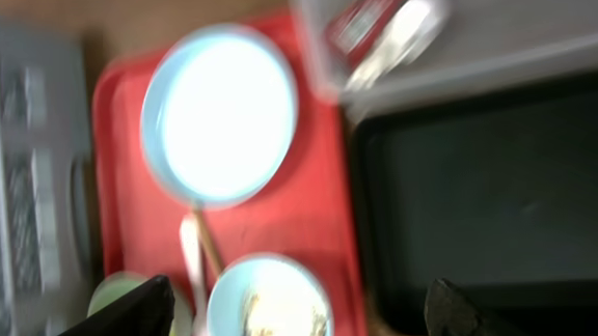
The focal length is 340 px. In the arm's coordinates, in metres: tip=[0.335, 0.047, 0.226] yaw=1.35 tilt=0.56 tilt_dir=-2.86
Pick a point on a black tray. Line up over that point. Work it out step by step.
Black tray: pixel (492, 174)
Where the gripper would land: (370, 220)
Error right in the image ~ 0.102 m
Error up in the image ~ 0.042 m
Image right, in the arm's axes = (cos(yaw), sin(yaw)) = (cos(1.35), sin(1.35)) = (0.219, 0.976)
Image up, in the arm's axes = (-sin(yaw), cos(yaw)) = (-0.976, 0.219)
Move = error right * image right + error up * image up = 0.102 * (0.219, 0.976) + 0.042 * (-0.976, 0.219) = (-0.019, 0.109) m
Target = tip + move = (0.335, 0.047) + (-0.019, 0.109) = (0.316, 0.156) m
Distance to move = sqrt((-0.019)**2 + 0.109**2) = 0.111 m
Lined up before the move (within 0.02 m)? 0.111 >= 0.02, so no
